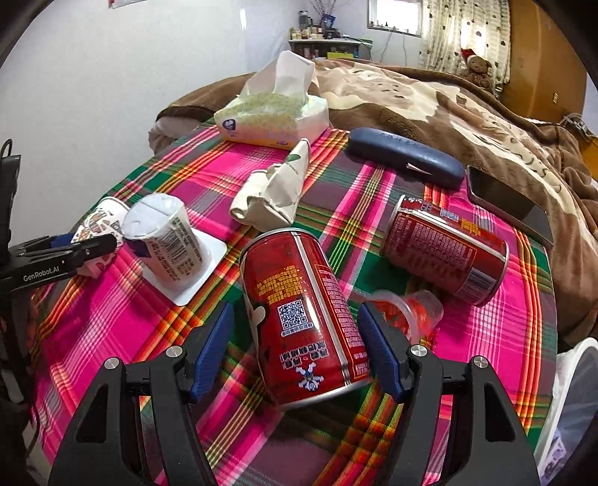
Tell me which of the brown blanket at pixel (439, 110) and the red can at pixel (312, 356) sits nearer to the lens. red can
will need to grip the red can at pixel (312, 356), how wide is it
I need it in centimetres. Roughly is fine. 5
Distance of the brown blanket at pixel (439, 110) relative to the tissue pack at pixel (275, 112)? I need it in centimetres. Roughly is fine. 71
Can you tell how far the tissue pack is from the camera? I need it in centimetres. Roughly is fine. 24
